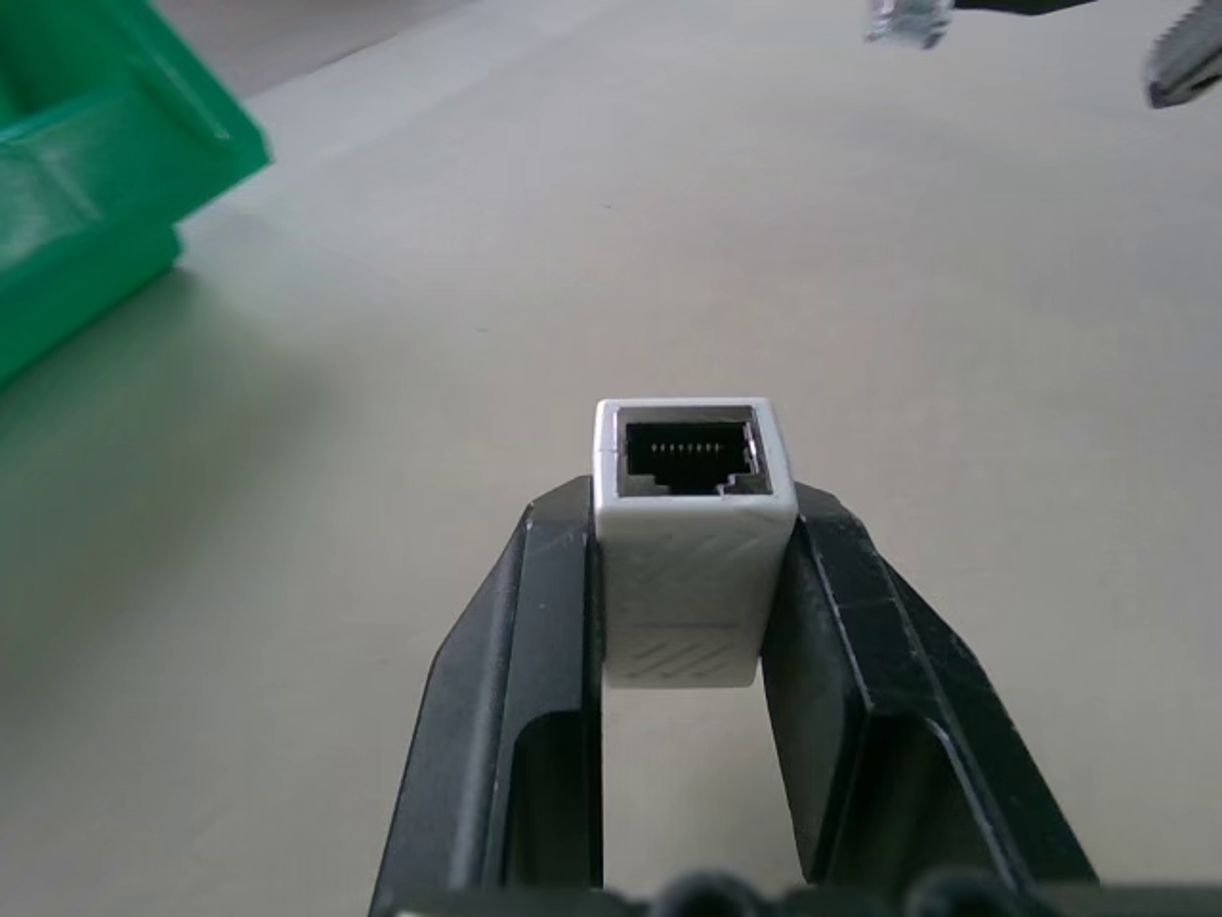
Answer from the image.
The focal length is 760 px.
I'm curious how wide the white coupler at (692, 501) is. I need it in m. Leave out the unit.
0.02

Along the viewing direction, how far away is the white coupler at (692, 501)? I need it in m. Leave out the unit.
0.08

